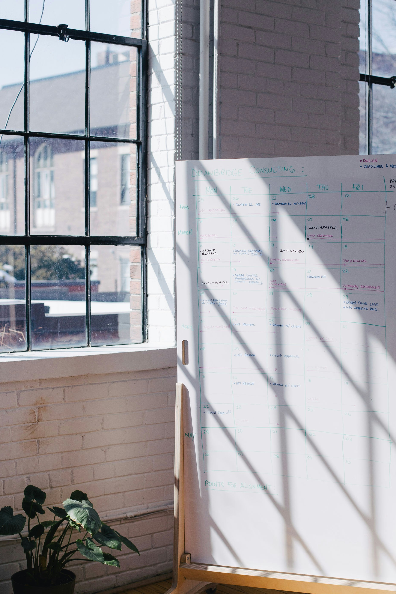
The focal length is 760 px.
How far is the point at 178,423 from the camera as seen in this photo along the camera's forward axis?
2.91 m

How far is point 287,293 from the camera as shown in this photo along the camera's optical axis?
2.79 metres

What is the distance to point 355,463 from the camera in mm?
2704

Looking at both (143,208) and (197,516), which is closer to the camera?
(197,516)

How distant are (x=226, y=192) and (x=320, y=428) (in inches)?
36.9

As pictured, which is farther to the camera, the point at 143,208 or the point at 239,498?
the point at 143,208

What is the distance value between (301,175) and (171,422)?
123cm

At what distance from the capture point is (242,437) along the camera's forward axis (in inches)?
112

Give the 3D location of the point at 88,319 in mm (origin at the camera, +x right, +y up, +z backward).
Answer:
(-464, -94, -3256)

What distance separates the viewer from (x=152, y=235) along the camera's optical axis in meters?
3.40

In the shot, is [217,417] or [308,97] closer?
[217,417]

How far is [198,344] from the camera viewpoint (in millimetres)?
2906

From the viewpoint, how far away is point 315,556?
2.73 metres

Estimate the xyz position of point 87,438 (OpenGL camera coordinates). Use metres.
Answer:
(-0.45, -0.57, -3.09)

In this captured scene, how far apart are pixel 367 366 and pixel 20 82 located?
175cm

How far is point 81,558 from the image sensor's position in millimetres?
2919

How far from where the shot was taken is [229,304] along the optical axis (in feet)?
9.39

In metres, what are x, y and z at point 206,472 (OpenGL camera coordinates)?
(0.03, -0.67, -2.89)

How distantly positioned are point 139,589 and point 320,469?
1004 millimetres

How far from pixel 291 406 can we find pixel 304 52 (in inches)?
67.3

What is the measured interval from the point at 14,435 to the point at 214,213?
1.13 metres
